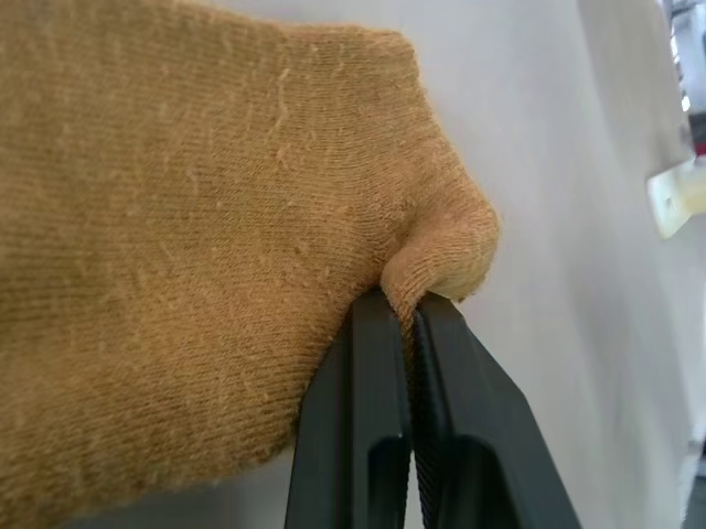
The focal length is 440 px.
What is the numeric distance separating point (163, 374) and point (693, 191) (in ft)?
1.341

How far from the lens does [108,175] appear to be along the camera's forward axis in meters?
0.065

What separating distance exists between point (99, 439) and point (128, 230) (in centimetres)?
3.0

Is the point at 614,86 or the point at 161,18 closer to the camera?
the point at 161,18

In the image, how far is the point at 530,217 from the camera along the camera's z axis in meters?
0.161

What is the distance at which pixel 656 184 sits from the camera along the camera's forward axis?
0.305m

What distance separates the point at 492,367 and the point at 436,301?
1.9 centimetres

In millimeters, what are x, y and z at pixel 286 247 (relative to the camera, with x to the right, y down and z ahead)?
(-13, -4, 85)

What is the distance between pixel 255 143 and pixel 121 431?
0.053 meters

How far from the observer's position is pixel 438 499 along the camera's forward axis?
0.064 meters

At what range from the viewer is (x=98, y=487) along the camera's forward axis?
0.058 meters

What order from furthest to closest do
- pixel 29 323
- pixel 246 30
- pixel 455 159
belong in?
pixel 455 159
pixel 246 30
pixel 29 323

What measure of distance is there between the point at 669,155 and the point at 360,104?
371 mm

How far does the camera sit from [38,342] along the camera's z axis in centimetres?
5.9

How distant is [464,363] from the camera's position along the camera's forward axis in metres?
0.067

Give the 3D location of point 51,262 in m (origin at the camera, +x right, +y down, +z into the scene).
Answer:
(-0.041, 0.000, 0.059)

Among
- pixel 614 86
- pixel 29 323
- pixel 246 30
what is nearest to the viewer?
pixel 29 323

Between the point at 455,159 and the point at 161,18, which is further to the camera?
the point at 455,159

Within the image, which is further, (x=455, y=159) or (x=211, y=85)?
(x=455, y=159)

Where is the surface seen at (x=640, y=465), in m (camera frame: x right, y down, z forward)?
(0.141, 0.098, 0.210)

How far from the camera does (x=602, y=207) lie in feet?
0.732

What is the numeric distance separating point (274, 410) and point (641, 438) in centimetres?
22.2

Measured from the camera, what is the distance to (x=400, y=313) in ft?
0.266
